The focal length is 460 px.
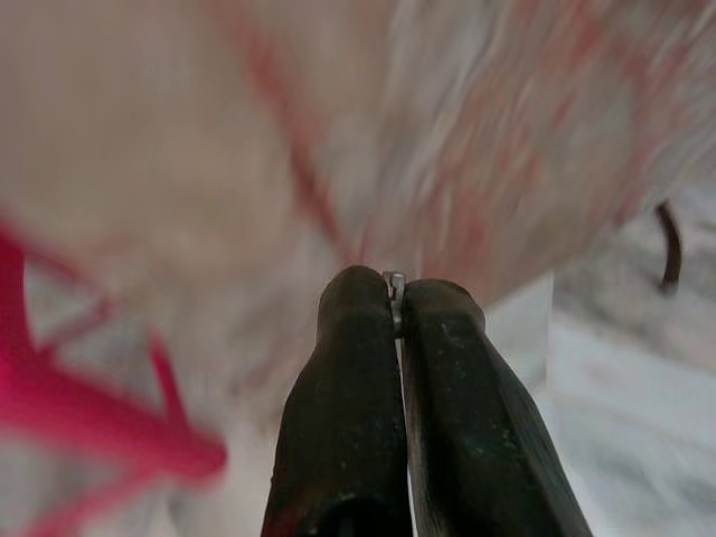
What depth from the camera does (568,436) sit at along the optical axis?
0.696m

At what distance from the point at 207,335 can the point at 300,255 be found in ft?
0.278

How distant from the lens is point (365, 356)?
0.066 m

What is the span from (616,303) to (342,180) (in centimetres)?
71.8

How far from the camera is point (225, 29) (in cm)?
18.4

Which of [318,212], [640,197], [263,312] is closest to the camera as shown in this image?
[318,212]

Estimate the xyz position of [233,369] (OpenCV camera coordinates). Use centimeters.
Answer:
(-9.9, 7.7, 35.1)

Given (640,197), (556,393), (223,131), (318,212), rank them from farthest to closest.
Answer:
(556,393) → (640,197) → (318,212) → (223,131)

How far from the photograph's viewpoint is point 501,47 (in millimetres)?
262

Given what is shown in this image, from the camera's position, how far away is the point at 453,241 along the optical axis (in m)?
0.380

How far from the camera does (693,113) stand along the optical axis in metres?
0.428

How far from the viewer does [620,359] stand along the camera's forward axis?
75.8 centimetres

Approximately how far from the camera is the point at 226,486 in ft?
2.383

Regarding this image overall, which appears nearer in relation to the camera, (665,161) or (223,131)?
(223,131)

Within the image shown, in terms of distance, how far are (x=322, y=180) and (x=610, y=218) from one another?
1.264 ft

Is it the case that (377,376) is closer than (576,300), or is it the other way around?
(377,376)

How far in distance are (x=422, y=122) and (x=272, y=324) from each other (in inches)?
6.99

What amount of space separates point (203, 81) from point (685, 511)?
78.8 cm

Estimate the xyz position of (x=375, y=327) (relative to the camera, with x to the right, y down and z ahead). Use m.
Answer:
(0.002, 0.009, 0.072)

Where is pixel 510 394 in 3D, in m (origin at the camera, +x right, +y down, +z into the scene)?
(0.020, 0.017, 0.061)

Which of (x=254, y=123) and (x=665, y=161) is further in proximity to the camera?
(x=665, y=161)

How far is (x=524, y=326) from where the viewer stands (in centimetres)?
80.2

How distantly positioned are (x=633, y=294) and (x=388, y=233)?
26.59 inches
